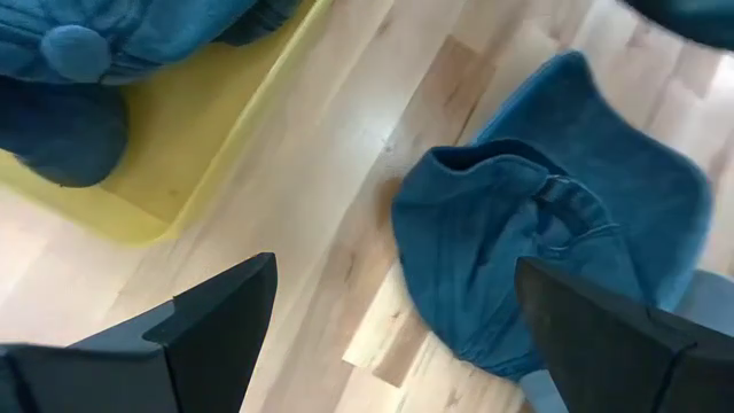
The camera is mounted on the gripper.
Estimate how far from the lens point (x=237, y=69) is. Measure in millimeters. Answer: Somewhere near 226 mm.
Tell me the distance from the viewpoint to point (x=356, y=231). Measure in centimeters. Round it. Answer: I'd estimate 24 cm.
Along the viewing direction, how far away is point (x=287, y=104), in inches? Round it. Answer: It's roughly 9 in from the lens.
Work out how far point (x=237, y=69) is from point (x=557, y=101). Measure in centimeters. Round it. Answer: Estimated: 22 cm.
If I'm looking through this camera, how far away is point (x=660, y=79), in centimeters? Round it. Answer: That's 31 cm.
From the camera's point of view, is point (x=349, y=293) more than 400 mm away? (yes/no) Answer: No
